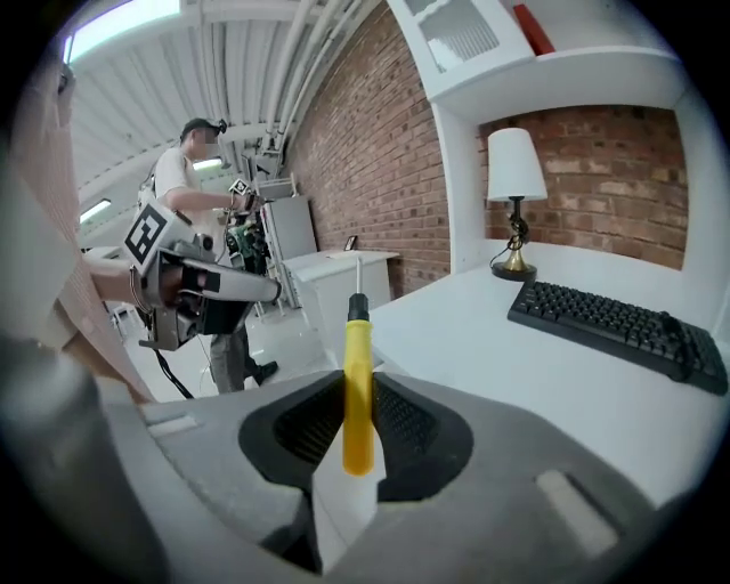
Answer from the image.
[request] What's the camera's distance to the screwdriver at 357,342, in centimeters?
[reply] about 11.9 centimeters
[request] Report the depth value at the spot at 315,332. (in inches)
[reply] about 66.9 inches
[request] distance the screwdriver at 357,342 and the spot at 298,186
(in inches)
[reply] about 121.1 inches
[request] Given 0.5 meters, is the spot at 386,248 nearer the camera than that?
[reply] no
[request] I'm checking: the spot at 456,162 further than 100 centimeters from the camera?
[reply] no
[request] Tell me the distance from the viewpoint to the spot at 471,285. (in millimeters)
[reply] about 387 millimeters
